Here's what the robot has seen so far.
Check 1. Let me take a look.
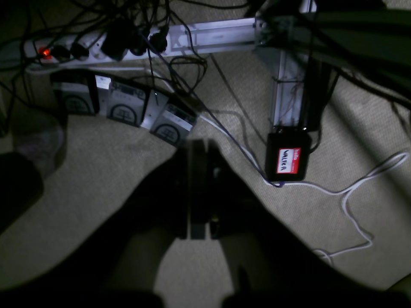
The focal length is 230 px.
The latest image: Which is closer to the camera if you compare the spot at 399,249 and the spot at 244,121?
spot at 244,121

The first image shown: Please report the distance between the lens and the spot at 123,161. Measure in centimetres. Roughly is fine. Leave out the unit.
70

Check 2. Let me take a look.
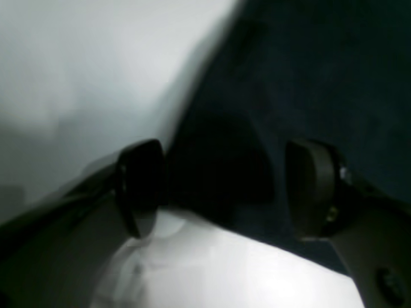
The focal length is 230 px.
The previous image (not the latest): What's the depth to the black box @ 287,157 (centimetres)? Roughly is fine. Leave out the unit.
60

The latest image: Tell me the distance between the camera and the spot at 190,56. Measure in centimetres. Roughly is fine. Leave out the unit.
13

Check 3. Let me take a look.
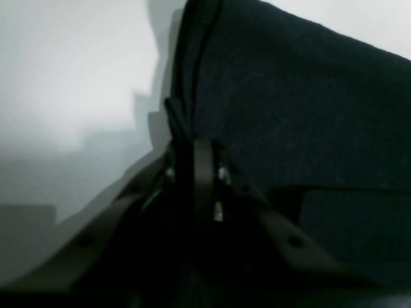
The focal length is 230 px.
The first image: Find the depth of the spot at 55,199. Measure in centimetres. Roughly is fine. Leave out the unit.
80

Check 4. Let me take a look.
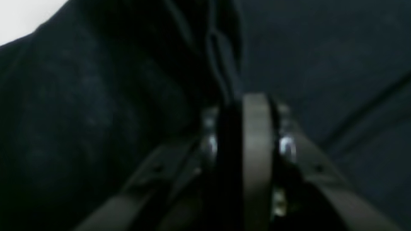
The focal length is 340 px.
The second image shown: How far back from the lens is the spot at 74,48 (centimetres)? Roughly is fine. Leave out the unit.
12

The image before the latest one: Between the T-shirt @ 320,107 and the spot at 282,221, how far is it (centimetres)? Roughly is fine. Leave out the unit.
10

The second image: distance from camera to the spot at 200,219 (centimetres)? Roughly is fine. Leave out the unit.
13

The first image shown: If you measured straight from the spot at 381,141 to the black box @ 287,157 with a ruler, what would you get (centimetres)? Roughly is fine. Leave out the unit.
33

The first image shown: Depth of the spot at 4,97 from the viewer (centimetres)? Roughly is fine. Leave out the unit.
58

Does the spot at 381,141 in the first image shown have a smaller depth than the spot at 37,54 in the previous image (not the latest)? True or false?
False

